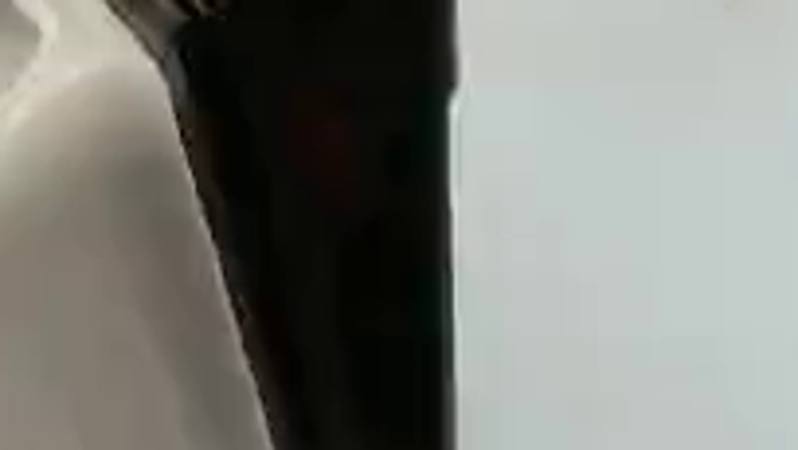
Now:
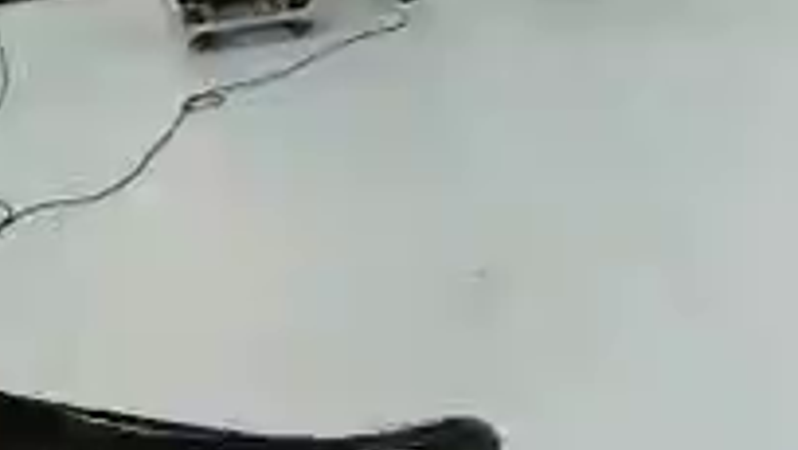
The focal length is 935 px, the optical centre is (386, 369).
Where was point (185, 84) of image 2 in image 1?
out of view
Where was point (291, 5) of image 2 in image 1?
out of view
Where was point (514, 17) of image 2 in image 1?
out of view
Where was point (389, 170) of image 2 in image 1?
out of view
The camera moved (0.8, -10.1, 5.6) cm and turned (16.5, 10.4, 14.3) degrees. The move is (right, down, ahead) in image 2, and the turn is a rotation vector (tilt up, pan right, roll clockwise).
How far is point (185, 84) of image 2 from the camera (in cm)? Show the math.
Match in image 1: out of view, so can't triangulate
Depth ≈ 294.6 cm
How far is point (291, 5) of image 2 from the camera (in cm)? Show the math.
Match in image 1: out of view, so can't triangulate
Depth ≈ 320.2 cm
